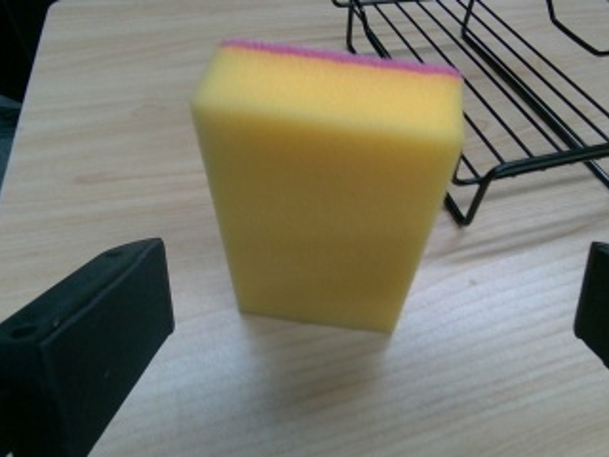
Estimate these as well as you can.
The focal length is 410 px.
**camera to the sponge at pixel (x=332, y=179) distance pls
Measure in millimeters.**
approx. 114 millimeters

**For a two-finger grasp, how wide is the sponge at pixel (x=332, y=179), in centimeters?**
approx. 6.7 centimeters

